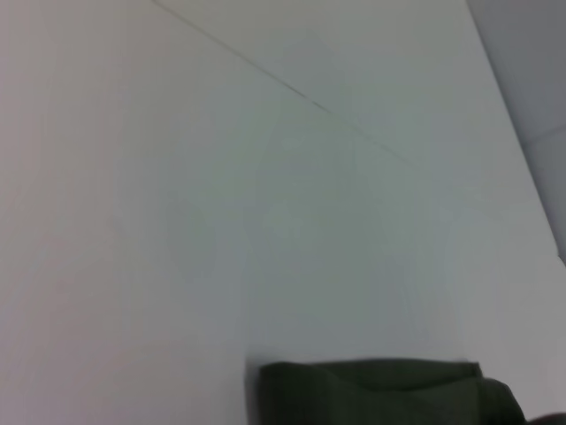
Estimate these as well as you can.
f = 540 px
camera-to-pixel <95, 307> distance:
19.8 centimeters
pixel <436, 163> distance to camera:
53.8 centimeters
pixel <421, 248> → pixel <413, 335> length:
9.0 centimeters
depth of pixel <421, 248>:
43.1 centimeters
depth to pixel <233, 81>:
32.4 centimeters
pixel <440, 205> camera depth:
49.9 centimeters
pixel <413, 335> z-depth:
36.3 centimeters
